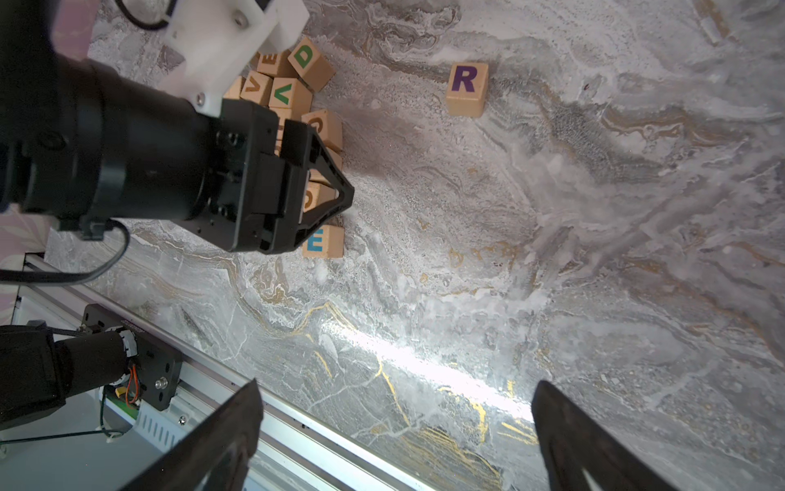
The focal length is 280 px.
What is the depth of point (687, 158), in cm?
20.2
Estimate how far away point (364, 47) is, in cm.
29.1
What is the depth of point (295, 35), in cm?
15.9
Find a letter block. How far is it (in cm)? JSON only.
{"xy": [467, 84], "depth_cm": 22.5}
